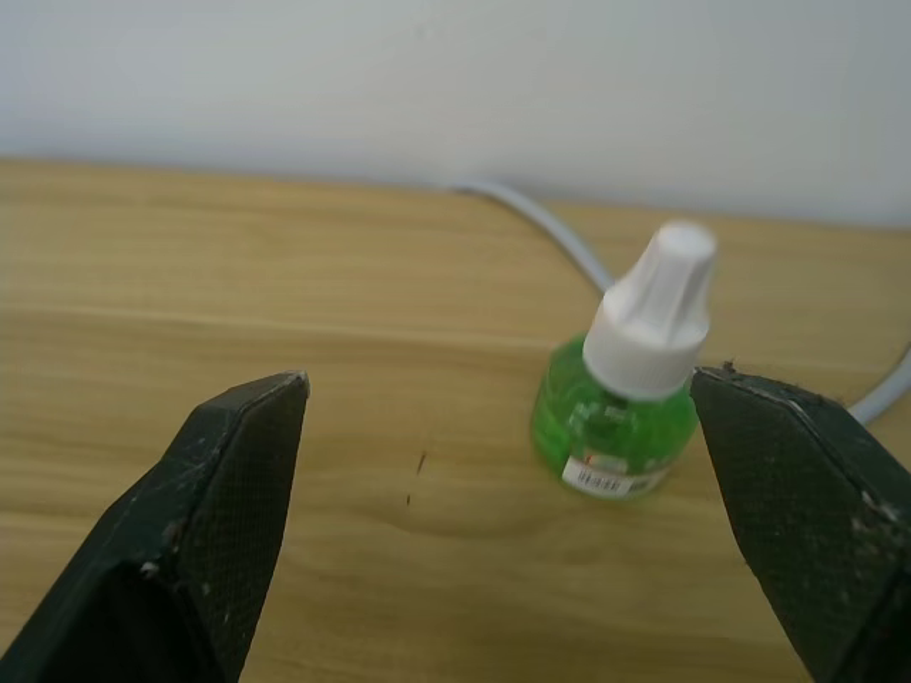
the white ribbed cap at <649, 327> end-to-end length - 0.04 meters.
gripper opening for the white ribbed cap at <649, 327> - 0.02 meters.
viewer distance to the bottle at <615, 419> - 0.14 meters.
camera range to the white ribbed cap at <649, 327> - 0.13 meters.
the white ribbed cap at <649, 327> to the bottle at <615, 419> straight line - 0.03 meters.
